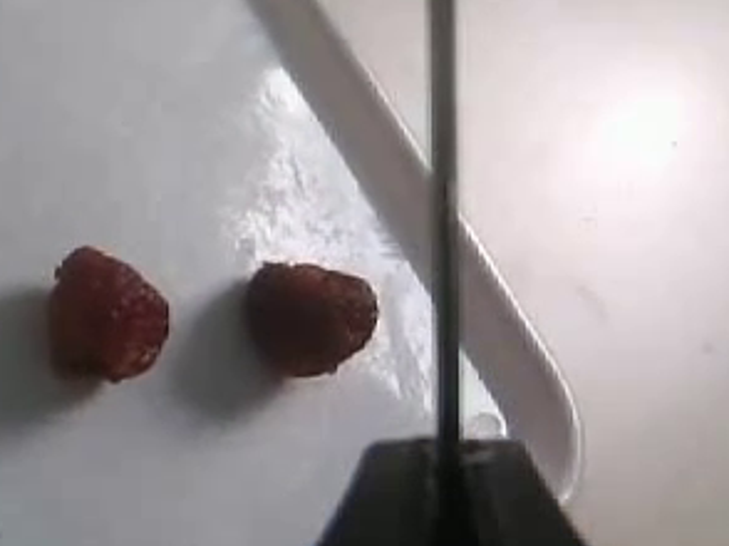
Is pixel (26, 63) located more distant from the camera compared to pixel (541, 167)?
A. Yes B. No
B.
Of pixel (566, 316) and pixel (698, 145), which sits deeper in the scene?
A. pixel (698, 145) B. pixel (566, 316)
A.
I'd like to know the distance between pixel (254, 112) and pixel (26, 63).
A. 10.2 cm B. 3.5 cm C. 6.0 cm
C.
For the log: distance between pixel (698, 145) and pixel (26, 35)?
A. 26.2 cm B. 14.8 cm
A.
